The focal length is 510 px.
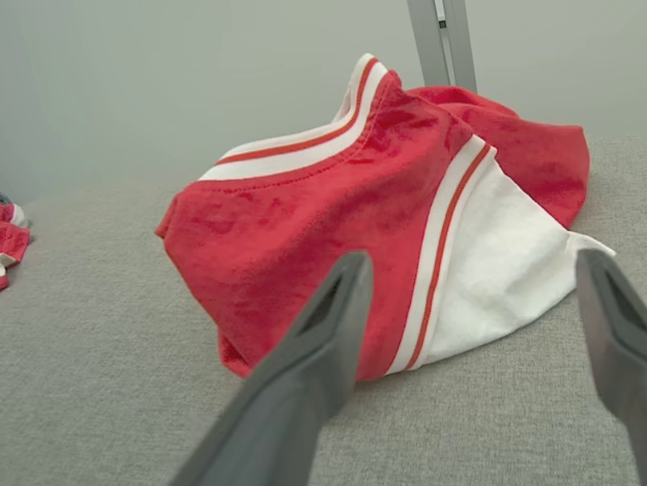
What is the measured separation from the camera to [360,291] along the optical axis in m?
0.100

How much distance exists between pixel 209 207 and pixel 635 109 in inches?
25.66

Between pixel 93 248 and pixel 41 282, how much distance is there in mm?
44

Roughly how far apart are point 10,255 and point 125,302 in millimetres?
196

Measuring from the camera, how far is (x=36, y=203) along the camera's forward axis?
651 millimetres

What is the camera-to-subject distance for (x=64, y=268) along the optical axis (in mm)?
458

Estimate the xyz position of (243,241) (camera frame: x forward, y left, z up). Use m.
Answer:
(0.221, 0.031, 0.001)

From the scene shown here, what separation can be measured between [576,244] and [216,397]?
0.655 feet

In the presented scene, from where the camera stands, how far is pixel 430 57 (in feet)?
2.366

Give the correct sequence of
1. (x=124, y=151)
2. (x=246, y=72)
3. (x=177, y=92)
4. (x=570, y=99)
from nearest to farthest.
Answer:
(x=570, y=99)
(x=246, y=72)
(x=177, y=92)
(x=124, y=151)

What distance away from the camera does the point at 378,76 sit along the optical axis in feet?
0.740

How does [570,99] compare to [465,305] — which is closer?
[465,305]

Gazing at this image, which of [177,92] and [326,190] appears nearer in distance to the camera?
[326,190]

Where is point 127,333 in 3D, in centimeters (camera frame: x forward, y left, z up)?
(35.2, 11.6, -5.5)

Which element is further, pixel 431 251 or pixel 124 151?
pixel 124 151

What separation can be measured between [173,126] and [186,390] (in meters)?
0.759

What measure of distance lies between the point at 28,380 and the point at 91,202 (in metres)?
0.279

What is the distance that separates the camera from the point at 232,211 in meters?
0.224

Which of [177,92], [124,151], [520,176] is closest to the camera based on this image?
[520,176]

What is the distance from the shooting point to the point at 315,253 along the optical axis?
22.0 cm

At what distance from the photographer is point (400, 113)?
223 millimetres

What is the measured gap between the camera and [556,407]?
0.202m

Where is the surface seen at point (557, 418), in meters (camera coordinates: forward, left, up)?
(0.198, -0.096, -0.074)
